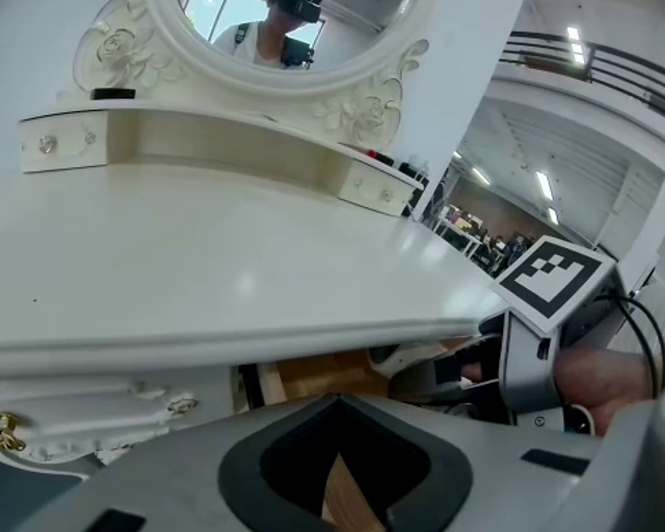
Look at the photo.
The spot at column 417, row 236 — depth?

39.3 centimeters

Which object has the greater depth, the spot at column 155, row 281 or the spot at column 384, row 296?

The spot at column 384, row 296

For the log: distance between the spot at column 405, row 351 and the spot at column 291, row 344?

14.0 centimeters

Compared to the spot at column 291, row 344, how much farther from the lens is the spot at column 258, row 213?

11.0 centimeters

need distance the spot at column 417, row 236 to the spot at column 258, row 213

30.5 centimeters

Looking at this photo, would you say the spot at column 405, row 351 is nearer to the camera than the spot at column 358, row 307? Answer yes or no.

No

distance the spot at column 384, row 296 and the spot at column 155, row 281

15.3 centimeters

